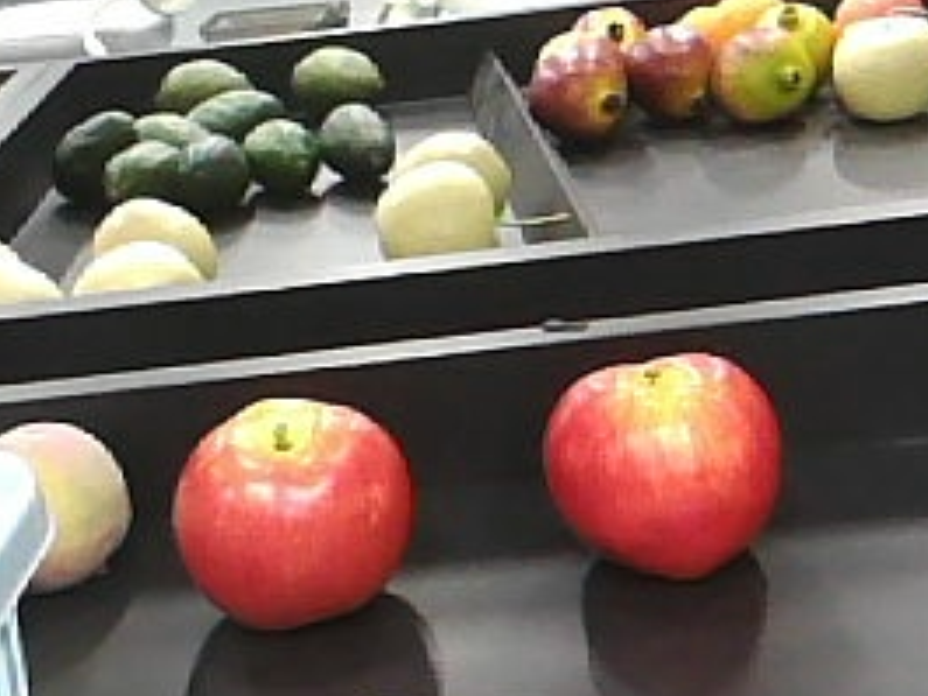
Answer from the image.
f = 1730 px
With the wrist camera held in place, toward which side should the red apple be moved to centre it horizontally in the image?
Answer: left
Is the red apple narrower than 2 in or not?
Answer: No
